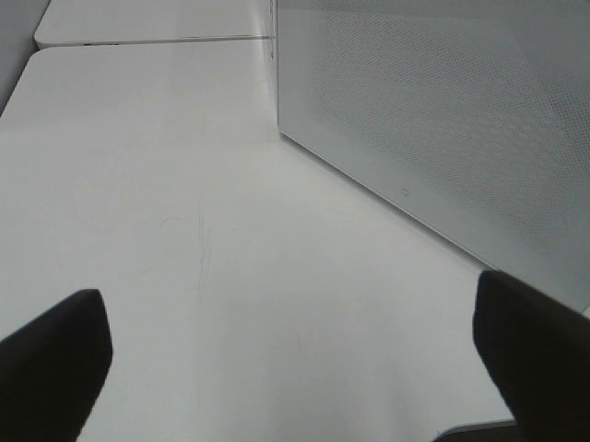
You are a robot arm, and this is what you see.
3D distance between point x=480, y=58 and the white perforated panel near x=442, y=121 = 6 cm.
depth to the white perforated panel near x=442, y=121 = 37 cm.
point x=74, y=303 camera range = 11 cm.
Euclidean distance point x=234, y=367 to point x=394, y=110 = 26 cm.
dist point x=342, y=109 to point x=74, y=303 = 37 cm.
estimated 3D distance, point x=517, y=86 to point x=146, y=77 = 49 cm.
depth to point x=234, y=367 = 37 cm.
